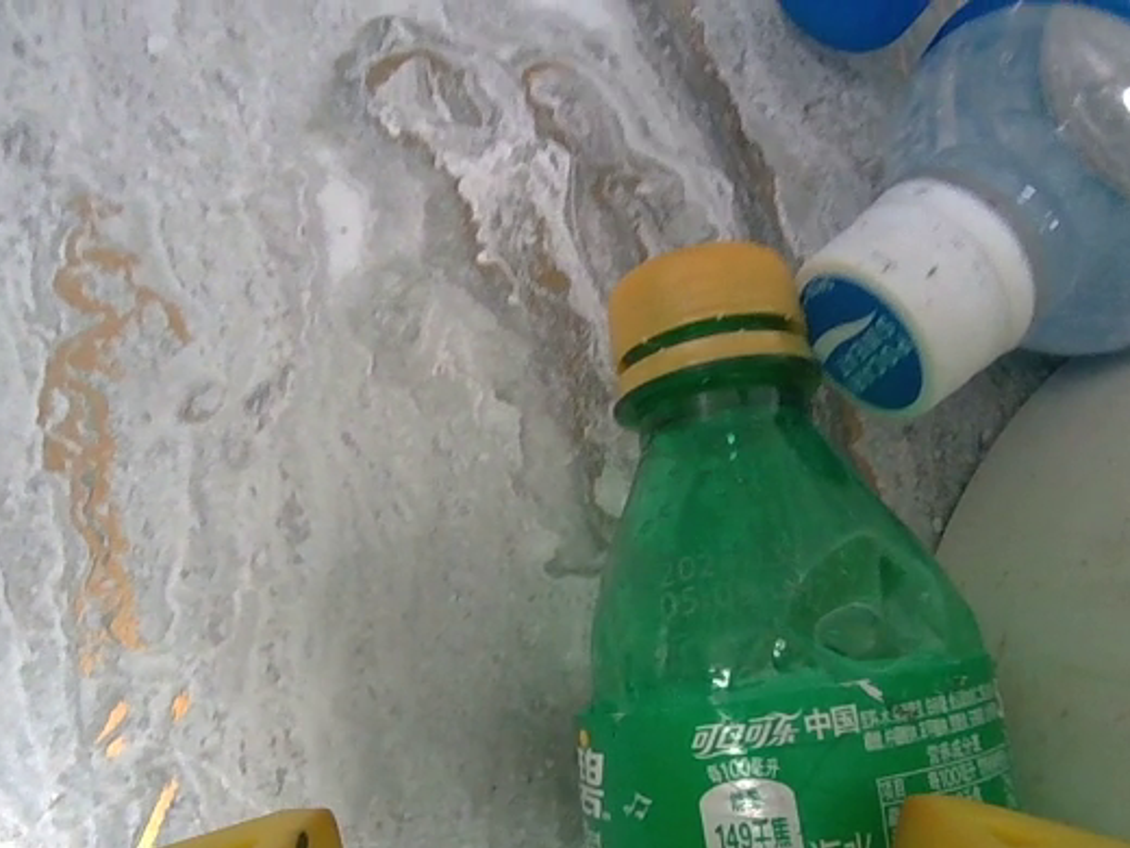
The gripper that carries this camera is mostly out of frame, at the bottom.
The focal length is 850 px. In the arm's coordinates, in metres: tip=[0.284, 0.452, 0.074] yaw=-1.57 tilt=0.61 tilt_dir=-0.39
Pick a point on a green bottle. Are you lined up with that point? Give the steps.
Green bottle: at (794, 675)
Spot straight below the gripper: (604, 828)
Offset right in the image ≈ 0.019 m
Offset up in the image ≈ 0.018 m
Image right, in the arm's axes = (cos(yaw), sin(yaw)) = (cos(-1.57), sin(-1.57)) = (0.001, -1.000)
Image up, in the arm's axes = (-sin(yaw), cos(yaw)) = (1.000, 0.001)
Move = offset right × image right + offset up × image up = 0.019 × (0.001, -1.000) + 0.018 × (1.000, 0.001) = (0.018, -0.019) m
Goal = tip + move = (0.284, 0.452) + (0.018, -0.019) = (0.302, 0.433) m
Length of the move = √(0.018² + (-0.019)²) = 0.026 m
Lined up (within 0.02 m)? 0.026 ≥ 0.02, so no
